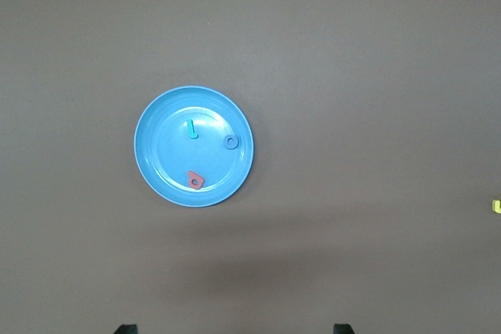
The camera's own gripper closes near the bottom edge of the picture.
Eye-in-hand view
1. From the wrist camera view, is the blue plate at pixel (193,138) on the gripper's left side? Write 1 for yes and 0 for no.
1
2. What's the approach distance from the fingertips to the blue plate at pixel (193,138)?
Around 16.2 inches to go.
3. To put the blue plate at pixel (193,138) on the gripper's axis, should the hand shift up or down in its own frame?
The gripper should go up.
